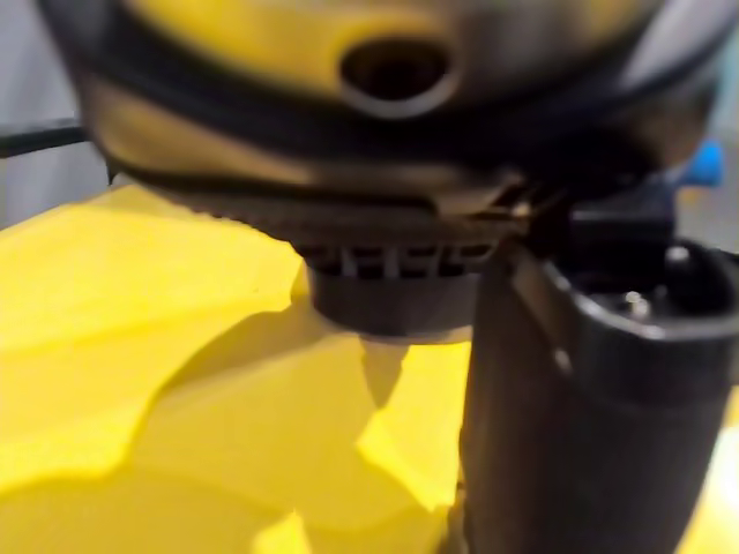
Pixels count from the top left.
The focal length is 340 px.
[request] Which one is closer up, the surface at (82, 496) or the surface at (482, 440)? Reply in plain English.
[reply] For the surface at (82, 496) versus the surface at (482, 440), closer to the camera is the surface at (482, 440).
[request] Work out how far the surface at (344, 234) is from the surface at (356, 214). Reply in plain English.
[reply] Between the surface at (344, 234) and the surface at (356, 214), the distance is 0.011m.
[request] camera distance: the surface at (275, 217) less than the surface at (643, 31)? Yes or no?
[reply] no
[request] how far away is the surface at (356, 214) from the camera in this shot
Reply in plain English.
[reply] The surface at (356, 214) sits 0.060m from the camera.
[request] For this image, determine the depth of the surface at (344, 234). Reply in plain English.
[reply] The surface at (344, 234) has a depth from the camera of 0.070m.
[request] Distance of the surface at (258, 195) from the lens? Reply in plain English.
[reply] Along the camera's viewing axis, the surface at (258, 195) is 0.057m out.
[request] Kindly provide the distance between the surface at (643, 31) and the surface at (258, 195). Reply in plain English.
[reply] Between the surface at (643, 31) and the surface at (258, 195), the distance is 0.055m.
